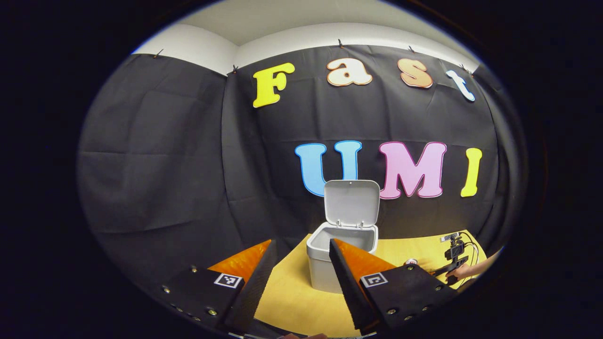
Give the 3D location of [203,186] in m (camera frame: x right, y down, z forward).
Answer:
(-0.541, 0.088, 0.708)

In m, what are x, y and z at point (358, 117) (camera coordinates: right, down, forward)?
(0.281, -0.308, 0.664)

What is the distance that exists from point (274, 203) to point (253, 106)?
711 mm

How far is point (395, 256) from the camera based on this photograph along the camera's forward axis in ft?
1.878

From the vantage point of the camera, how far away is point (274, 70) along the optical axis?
0.750 m

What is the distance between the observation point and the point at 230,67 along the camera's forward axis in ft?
2.720

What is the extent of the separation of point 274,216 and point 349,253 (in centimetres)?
91.4

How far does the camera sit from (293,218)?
3.067 ft

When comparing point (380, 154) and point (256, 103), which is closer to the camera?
point (380, 154)

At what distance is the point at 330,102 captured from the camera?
695mm

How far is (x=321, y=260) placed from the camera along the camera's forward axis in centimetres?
39.8

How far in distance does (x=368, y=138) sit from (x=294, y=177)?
464 mm

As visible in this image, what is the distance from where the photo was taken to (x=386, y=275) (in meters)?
0.060

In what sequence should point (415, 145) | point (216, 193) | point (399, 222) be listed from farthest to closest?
point (216, 193)
point (399, 222)
point (415, 145)

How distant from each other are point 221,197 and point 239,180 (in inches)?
6.78

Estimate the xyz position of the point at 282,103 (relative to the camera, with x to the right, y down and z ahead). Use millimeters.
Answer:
(-104, -440, 763)

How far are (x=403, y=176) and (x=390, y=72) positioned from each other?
64.6 centimetres

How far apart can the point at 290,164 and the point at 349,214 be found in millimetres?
448

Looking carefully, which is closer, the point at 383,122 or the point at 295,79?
the point at 383,122

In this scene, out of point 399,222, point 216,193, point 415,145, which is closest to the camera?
point 415,145

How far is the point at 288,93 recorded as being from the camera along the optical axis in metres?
0.748

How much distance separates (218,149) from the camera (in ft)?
2.646

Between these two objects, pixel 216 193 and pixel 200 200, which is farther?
pixel 216 193
